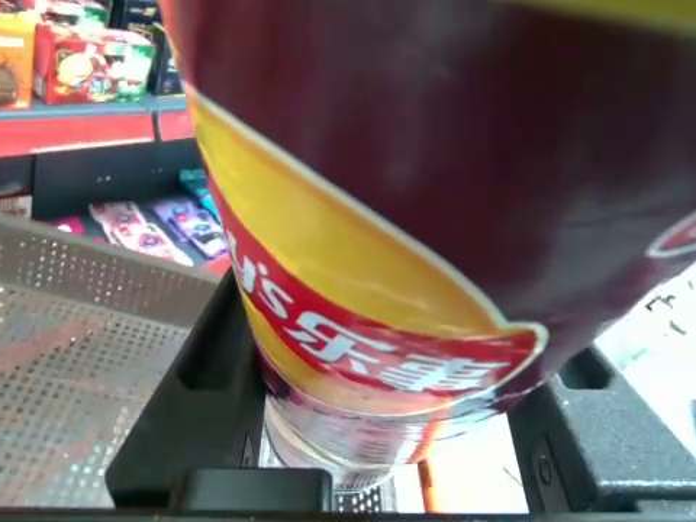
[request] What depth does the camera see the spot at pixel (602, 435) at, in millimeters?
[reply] 77 mm, roughly.
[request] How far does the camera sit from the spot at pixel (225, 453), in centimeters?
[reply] It's 7.4 cm away.
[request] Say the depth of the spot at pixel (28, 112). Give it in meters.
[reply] The spot at pixel (28, 112) sits about 0.533 m away.
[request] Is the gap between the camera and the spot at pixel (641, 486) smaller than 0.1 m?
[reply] yes
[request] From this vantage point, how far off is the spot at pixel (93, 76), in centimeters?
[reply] The depth is 57.5 cm.
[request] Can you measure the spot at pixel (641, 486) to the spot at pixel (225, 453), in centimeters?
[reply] Looks like 6.2 cm.
